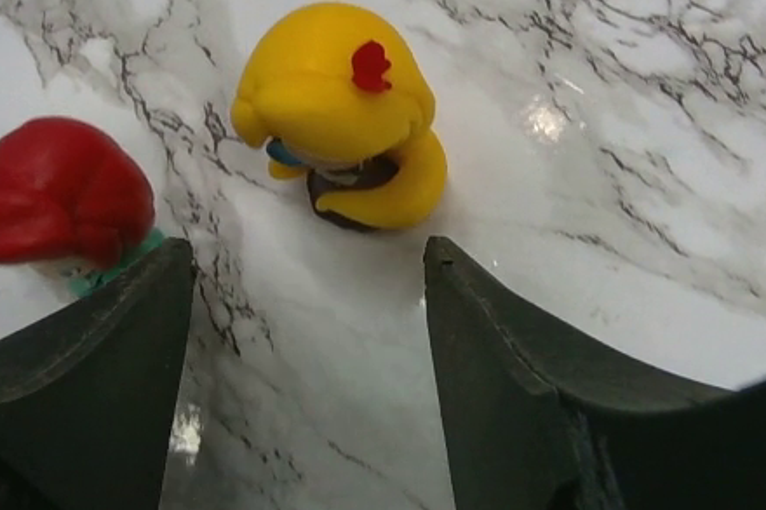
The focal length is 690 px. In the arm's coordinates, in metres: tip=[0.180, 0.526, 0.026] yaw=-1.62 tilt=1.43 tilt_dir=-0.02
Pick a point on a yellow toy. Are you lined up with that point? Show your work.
Yellow toy: pixel (335, 94)
Going straight down, the gripper lands at: (318, 277)
Error right in the picture ≈ 0.016 m
Error up in the picture ≈ 0.010 m
Picture right, in the arm's axes = (cos(yaw), sin(yaw)) = (cos(-1.62), sin(-1.62)) = (-0.049, -0.999)
Picture up, in the arm's axes = (-sin(yaw), cos(yaw)) = (0.999, -0.049)
Move = error right * picture right + error up * picture up = 0.016 * (-0.049, -0.999) + 0.010 * (0.999, -0.049) = (0.009, -0.016) m
Goal = tip + move = (0.180, 0.526) + (0.009, -0.016) = (0.189, 0.510) m
Length of the move = sqrt(0.009^2 + (-0.016)^2) = 0.018 m
Lined up (within 0.02 m)? 0.018 < 0.02, so yes
